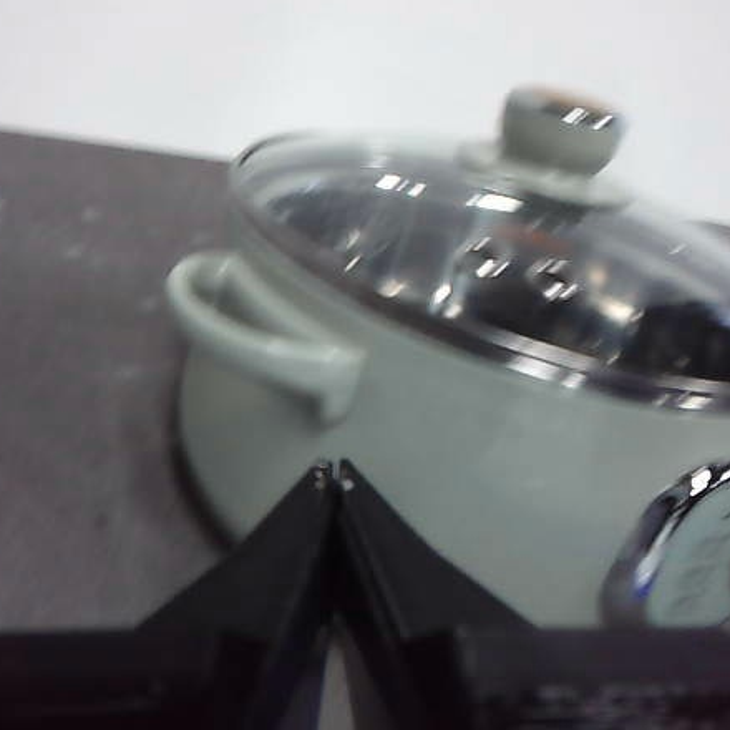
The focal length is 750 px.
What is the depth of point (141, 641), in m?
0.056
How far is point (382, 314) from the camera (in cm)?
22.5
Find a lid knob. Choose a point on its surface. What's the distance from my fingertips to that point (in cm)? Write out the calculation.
Where the fingertips would meet: pixel (332, 485), depth ~ 13.3 cm
Lid knob: pixel (561, 131), depth ~ 27.0 cm
Ahead = object depth - fingertip depth = 27.0 - 13.3 = 13.7 cm
Right of the fingertips ~ 8.2 cm
Down from the fingertips ~ -9.9 cm
Distance = sqrt(ahead**2 + right**2 + down**2) = sqrt(13.7**2 + 8.2**2 + (-9.9)**2) = 18.8 cm
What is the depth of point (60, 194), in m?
0.594
